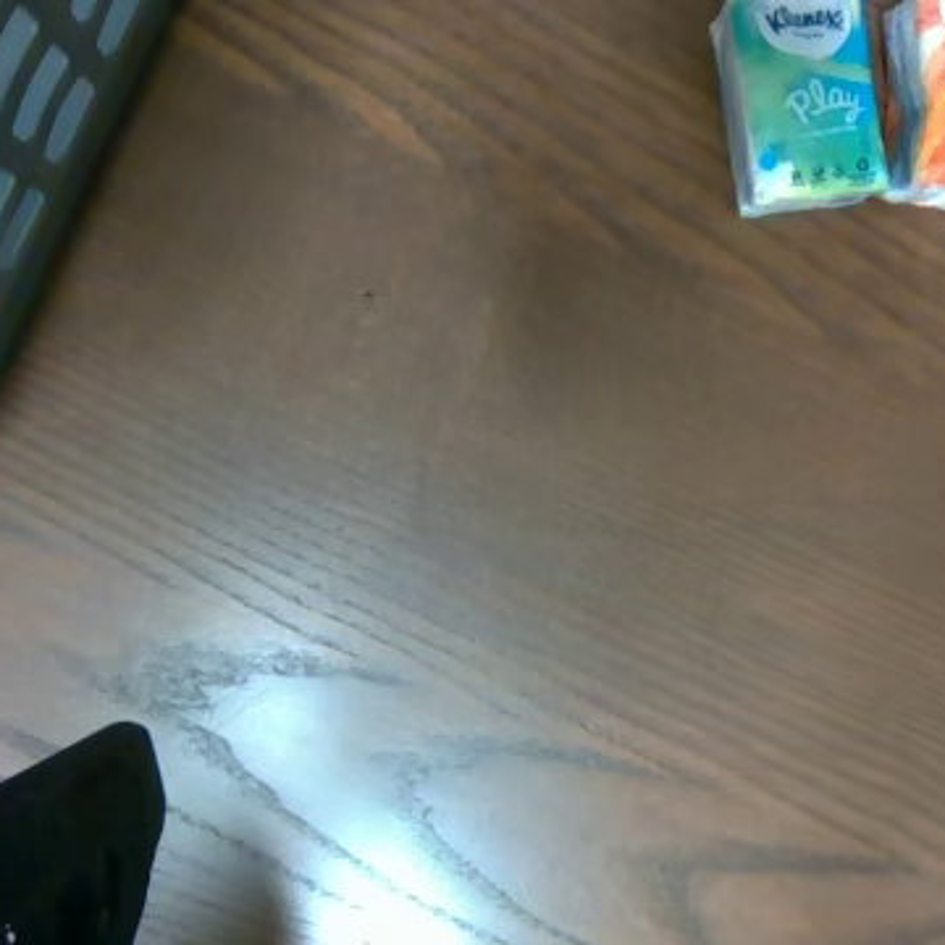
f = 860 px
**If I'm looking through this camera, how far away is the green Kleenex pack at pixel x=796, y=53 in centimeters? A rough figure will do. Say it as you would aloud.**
Thirty centimetres

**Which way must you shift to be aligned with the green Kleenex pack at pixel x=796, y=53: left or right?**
Right

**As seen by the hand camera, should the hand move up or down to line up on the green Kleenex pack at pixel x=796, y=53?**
Up

